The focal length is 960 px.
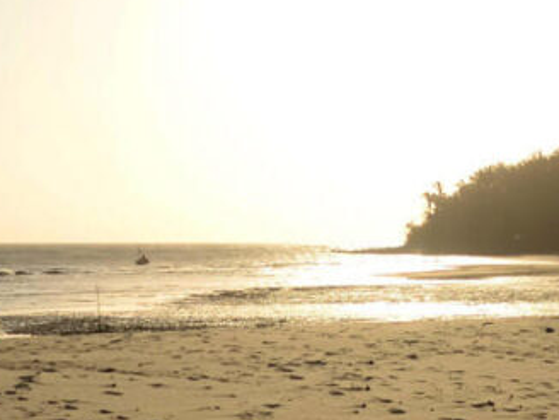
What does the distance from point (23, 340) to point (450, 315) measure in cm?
1085

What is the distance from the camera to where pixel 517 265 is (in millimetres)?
59872

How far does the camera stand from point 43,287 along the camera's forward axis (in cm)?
5545

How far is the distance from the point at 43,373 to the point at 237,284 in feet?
121

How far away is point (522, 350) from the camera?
16528 millimetres

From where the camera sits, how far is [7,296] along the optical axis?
46774mm

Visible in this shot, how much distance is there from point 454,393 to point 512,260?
60460 mm

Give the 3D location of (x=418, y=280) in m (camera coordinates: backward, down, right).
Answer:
(-46.55, 3.50, 6.89)

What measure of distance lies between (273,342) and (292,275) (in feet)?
149

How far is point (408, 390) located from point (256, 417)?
2.53 metres

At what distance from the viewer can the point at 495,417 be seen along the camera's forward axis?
36.1 feet

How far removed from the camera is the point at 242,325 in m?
24.4

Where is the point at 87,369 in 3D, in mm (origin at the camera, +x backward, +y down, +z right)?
(-16178, 2650, -3095)

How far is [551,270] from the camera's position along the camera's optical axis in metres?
51.4

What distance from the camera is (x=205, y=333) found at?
849 inches

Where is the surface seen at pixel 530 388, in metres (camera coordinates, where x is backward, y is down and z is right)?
(-12.74, 2.45, 3.46)

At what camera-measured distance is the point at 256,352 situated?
17620 mm
